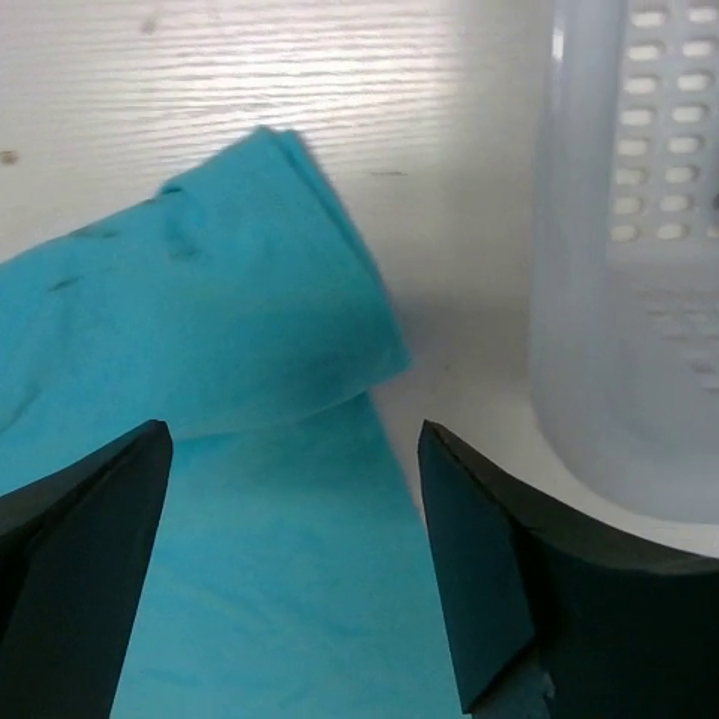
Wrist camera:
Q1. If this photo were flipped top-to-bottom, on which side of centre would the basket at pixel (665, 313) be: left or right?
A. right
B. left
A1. A

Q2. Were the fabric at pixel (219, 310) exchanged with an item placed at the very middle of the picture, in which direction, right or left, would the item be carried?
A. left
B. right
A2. A

